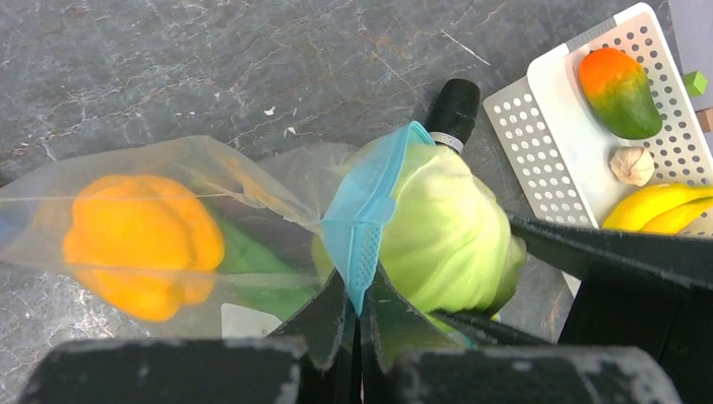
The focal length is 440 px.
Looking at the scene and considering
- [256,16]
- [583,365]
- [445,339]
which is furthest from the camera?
[256,16]

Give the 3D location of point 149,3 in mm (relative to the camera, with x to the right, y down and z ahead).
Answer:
(-169, -163, 361)

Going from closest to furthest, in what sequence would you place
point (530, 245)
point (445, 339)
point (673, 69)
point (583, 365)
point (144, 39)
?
point (583, 365), point (445, 339), point (530, 245), point (144, 39), point (673, 69)

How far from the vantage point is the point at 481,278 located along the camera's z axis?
16.6 centimetres

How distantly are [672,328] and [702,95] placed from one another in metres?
0.645

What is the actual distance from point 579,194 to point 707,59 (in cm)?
39.9

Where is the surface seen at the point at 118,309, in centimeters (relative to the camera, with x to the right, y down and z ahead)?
(-18.3, 8.2, 33.9)

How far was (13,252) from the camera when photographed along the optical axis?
0.312 meters

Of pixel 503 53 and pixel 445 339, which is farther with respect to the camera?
pixel 503 53

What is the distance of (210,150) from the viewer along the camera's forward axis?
0.364 metres

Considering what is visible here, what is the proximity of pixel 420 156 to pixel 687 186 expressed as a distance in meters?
0.499

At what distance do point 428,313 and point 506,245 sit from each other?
0.041m

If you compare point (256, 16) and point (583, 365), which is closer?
point (583, 365)

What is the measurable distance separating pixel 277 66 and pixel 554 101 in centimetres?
32.8

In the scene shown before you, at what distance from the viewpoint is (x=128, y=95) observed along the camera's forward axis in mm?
351

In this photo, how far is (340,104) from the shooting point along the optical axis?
418 millimetres

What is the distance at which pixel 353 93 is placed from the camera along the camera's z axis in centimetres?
42.3

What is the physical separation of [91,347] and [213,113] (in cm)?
36.6

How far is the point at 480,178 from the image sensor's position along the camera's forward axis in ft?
1.551

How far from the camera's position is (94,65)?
0.344 meters

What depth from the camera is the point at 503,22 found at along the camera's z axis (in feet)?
1.631

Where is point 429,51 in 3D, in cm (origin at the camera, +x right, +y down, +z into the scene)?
(7.6, -15.8, 45.8)

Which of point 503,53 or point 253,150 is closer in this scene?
point 253,150
